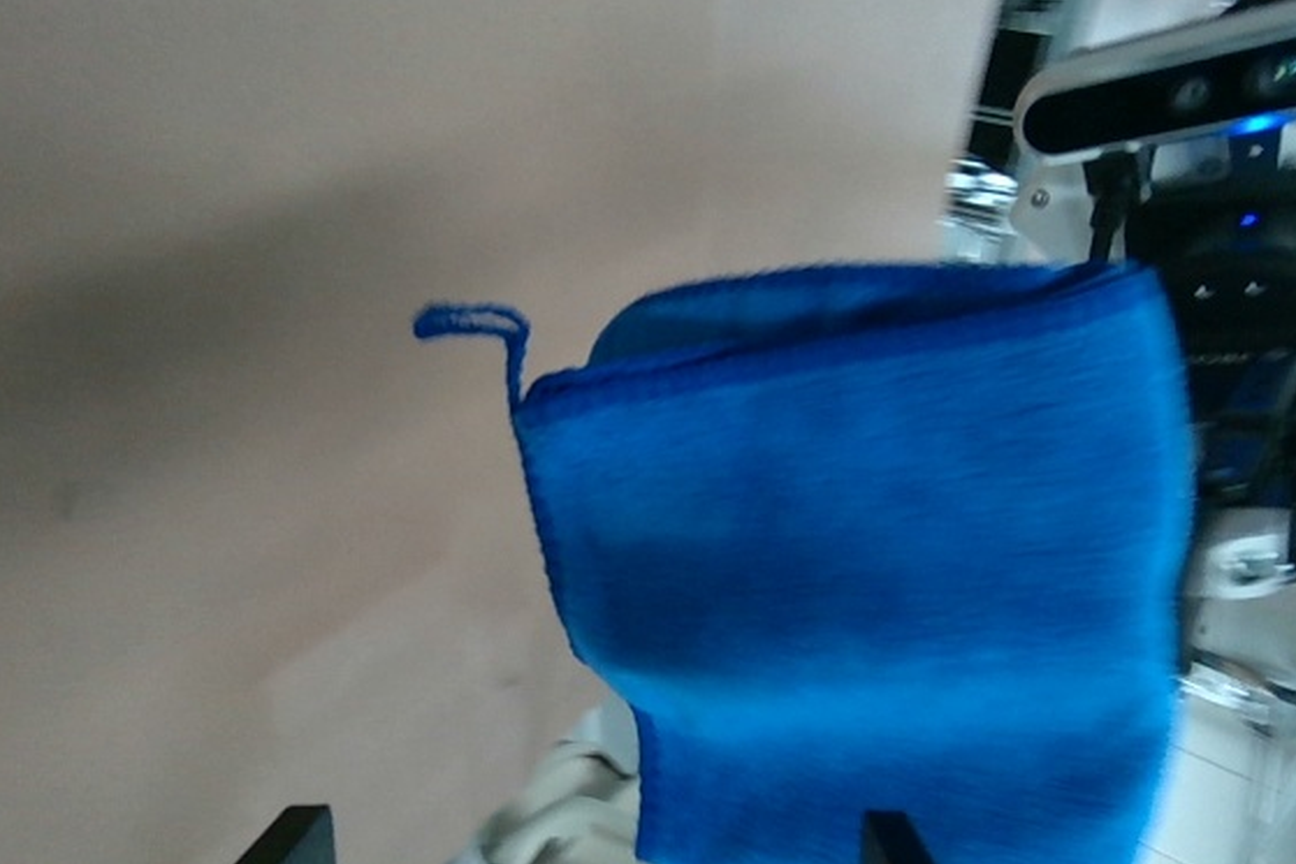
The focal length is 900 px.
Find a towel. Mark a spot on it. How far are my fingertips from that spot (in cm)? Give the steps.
Where the fingertips would meet: at (597, 863), depth ≈ 16.4 cm
Towel: at (877, 587), depth ≈ 16.5 cm
Forward = object depth - fingertip depth = 16.5 - 16.4 = 0.1 cm
Right of the fingertips ≈ 5.1 cm
Down from the fingertips ≈ -5.1 cm
Distance = sqrt(forward^2 + right^2 + down^2) = sqrt(0.1^2 + 5.1^2 + (-5.1)^2) = 7.2 cm
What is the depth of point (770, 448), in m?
0.160
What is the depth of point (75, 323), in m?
0.402
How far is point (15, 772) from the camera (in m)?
0.457
